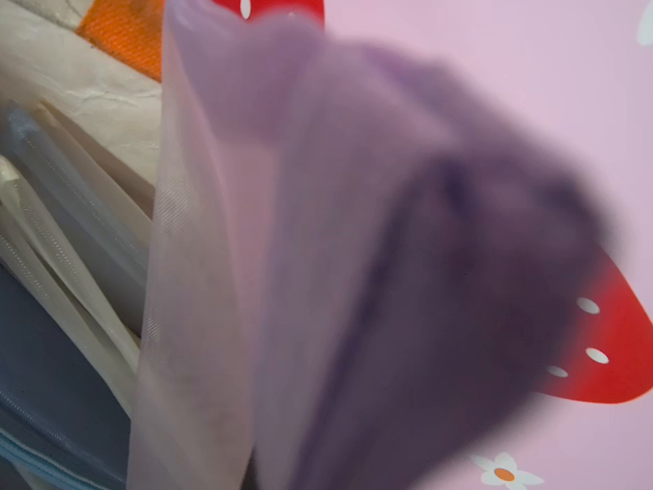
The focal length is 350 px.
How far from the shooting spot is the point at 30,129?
13.3 cm

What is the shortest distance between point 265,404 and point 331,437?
18mm

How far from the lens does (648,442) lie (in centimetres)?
31.5

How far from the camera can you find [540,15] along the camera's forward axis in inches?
7.99

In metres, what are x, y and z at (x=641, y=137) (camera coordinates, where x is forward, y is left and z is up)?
(0.214, -0.173, 0.056)

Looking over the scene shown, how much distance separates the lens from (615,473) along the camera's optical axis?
13.56 inches

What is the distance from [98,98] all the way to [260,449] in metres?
0.157

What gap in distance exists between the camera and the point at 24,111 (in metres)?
0.139

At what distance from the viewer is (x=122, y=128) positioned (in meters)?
0.167

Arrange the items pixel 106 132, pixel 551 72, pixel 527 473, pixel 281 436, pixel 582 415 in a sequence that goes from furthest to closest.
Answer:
pixel 527 473 → pixel 582 415 → pixel 551 72 → pixel 106 132 → pixel 281 436

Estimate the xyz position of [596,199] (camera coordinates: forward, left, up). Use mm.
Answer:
(237, -165, 27)

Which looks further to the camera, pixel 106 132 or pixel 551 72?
pixel 551 72

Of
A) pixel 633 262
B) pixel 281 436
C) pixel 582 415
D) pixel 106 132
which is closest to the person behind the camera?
pixel 281 436

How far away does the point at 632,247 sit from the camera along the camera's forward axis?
0.805 ft

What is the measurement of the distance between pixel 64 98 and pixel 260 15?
0.168 metres

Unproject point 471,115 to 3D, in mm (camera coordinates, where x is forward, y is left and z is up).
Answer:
(236, -92, 78)

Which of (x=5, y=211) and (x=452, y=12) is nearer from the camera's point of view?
(x=5, y=211)

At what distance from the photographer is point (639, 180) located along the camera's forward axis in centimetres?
22.5

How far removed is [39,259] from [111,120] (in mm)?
70

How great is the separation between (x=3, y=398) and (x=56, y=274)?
4.9 centimetres

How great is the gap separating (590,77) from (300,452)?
237 millimetres

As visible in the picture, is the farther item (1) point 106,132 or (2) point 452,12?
(2) point 452,12

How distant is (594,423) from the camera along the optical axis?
32.6cm
